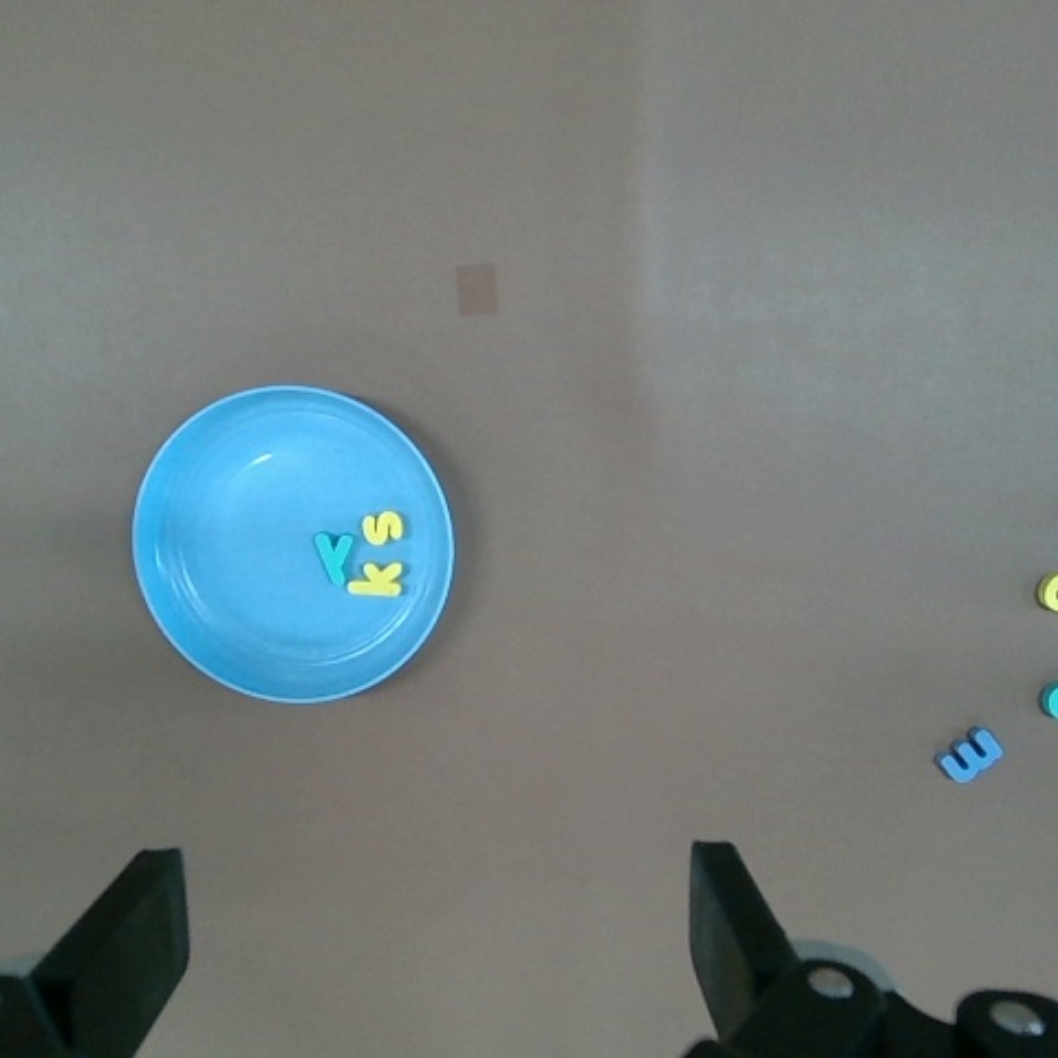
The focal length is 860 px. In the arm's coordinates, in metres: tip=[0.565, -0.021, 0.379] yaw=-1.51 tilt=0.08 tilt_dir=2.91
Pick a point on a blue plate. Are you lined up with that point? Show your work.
Blue plate: pixel (272, 497)
Where the gripper would land: (495, 534)
Error right in the image: about -0.142 m
Error up in the image: about 0.027 m
Image right, in the arm's axes = (cos(yaw), sin(yaw)) = (cos(-1.51), sin(-1.51)) = (0.061, -0.998)
Image up, in the arm's axes = (-sin(yaw), cos(yaw)) = (0.998, 0.061)
Move = error right * image right + error up * image up = -0.142 * (0.061, -0.998) + 0.027 * (0.998, 0.061) = (0.018, 0.143) m
Target = tip + move = (0.565, -0.021) + (0.018, 0.143) = (0.583, 0.122) m
Length of the move = sqrt(0.018^2 + 0.143^2) = 0.144 m
Lined up (within 0.02 m)? 0.144 >= 0.02, so no
